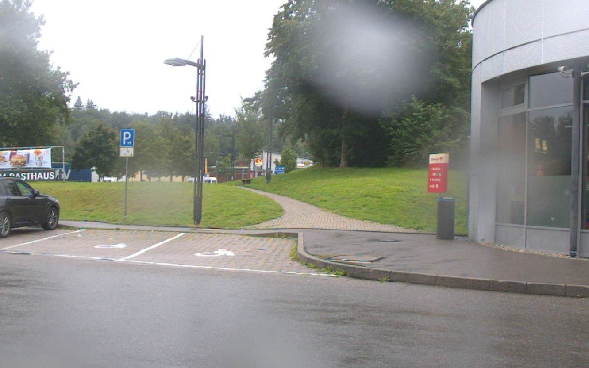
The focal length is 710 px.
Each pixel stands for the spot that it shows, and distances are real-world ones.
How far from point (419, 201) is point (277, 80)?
17.8 meters

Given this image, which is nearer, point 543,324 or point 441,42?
point 543,324

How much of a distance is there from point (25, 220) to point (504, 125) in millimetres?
13728

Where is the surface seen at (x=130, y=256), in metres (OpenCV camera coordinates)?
(-3.51, 1.48, 15.12)

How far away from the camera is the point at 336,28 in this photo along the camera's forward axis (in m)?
42.4

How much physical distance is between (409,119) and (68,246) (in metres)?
26.8

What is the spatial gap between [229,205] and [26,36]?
3163 cm

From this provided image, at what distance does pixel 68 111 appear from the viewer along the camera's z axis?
178 feet

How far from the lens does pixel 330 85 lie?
45588mm

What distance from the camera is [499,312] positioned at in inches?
344

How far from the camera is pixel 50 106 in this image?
6164cm

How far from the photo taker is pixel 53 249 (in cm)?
1669

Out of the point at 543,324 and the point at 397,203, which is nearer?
the point at 543,324

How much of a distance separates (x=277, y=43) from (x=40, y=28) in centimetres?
2338

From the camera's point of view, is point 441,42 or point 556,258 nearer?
point 556,258

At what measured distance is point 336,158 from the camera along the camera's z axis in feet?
166

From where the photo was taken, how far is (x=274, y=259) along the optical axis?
47.3 feet

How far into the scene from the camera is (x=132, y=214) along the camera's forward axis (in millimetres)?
27061

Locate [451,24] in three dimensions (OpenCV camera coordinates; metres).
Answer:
(9.44, -9.12, 43.47)

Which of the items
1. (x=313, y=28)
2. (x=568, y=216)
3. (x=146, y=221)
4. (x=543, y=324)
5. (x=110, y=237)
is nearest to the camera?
(x=543, y=324)

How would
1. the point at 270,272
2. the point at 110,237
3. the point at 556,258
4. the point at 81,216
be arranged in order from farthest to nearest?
1. the point at 81,216
2. the point at 110,237
3. the point at 556,258
4. the point at 270,272

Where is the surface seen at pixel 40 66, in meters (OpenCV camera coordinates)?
(-18.15, -8.02, 50.20)

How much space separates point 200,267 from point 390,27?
101 ft
